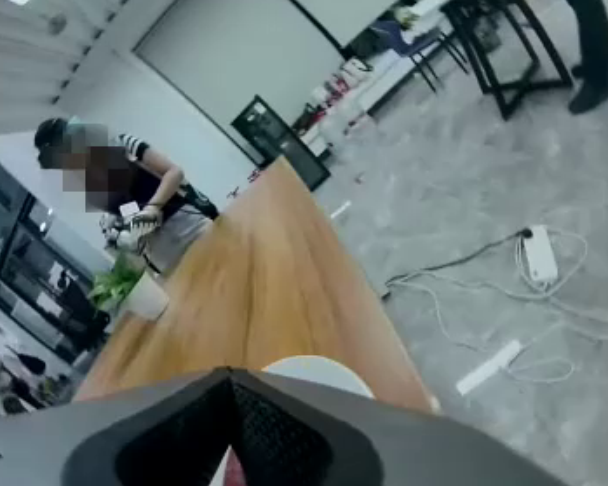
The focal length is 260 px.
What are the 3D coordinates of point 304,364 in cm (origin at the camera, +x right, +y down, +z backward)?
(0.3, 9.6, -19.9)

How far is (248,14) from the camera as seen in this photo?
2628mm

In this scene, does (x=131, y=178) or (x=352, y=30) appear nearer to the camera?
(x=131, y=178)

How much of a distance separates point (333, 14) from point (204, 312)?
3912 millimetres

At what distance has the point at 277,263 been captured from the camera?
0.373 m

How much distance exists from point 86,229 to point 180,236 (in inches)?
133.20

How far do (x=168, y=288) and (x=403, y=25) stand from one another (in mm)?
4071

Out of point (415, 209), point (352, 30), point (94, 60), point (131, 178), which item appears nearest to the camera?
point (131, 178)

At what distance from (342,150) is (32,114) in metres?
3.525

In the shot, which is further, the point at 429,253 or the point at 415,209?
the point at 415,209

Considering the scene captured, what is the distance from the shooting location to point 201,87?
9.386 ft

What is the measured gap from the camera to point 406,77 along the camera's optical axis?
9.791 ft

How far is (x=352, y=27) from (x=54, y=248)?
590.3 centimetres

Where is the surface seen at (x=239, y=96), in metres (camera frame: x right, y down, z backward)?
(-0.737, -1.867, -3.015)

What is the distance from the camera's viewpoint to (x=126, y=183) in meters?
0.946

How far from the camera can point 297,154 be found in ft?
8.813

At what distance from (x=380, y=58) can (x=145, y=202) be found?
11.537 ft

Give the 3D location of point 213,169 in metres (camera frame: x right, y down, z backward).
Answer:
(-1.125, -0.952, -3.147)

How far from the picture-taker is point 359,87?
2943 mm

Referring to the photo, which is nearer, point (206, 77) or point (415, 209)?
point (415, 209)

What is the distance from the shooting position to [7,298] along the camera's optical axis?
333.9cm

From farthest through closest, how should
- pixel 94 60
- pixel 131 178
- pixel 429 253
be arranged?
pixel 94 60 → pixel 429 253 → pixel 131 178

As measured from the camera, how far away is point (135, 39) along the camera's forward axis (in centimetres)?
225.1
